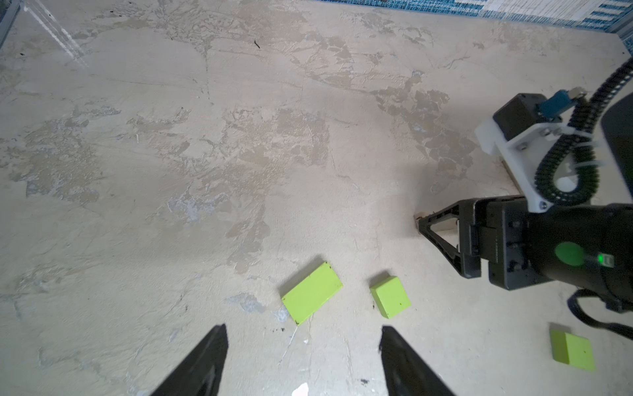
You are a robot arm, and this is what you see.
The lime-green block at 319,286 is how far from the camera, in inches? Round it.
9
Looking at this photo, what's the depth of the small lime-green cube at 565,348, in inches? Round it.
10
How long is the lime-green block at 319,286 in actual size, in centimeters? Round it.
6
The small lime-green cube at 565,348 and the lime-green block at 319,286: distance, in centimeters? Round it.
28
